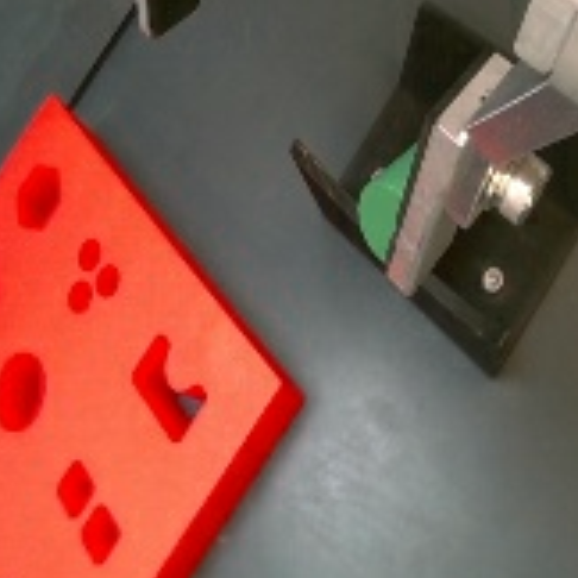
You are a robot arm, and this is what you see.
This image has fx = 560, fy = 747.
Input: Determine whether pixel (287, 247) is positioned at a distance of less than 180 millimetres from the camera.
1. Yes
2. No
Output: 2.
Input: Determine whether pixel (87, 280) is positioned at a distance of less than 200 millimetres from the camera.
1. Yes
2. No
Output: 2.
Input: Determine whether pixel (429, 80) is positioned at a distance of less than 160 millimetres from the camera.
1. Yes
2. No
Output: 2.
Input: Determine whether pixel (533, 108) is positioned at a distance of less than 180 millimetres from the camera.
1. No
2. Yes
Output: 2.
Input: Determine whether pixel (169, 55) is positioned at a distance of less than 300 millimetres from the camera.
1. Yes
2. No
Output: 2.
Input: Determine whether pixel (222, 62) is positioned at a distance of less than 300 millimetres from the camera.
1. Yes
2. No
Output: 2.
